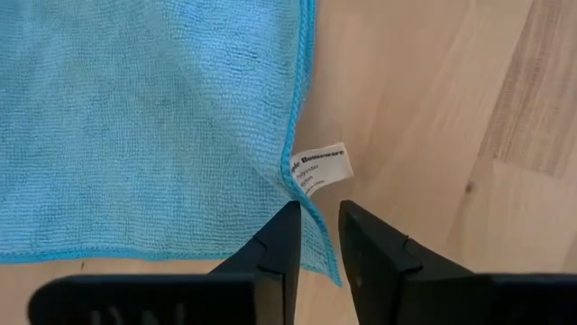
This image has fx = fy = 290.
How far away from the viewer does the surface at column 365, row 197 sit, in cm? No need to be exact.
Depth: 14 cm.
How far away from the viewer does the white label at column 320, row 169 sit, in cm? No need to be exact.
Depth: 14 cm.
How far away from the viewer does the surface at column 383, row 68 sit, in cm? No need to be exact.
Depth: 13 cm.
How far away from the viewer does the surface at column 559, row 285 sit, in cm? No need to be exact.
Depth: 3 cm.
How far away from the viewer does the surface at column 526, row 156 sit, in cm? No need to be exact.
Depth: 12 cm.
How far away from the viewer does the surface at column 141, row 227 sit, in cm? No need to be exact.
Depth: 14 cm.
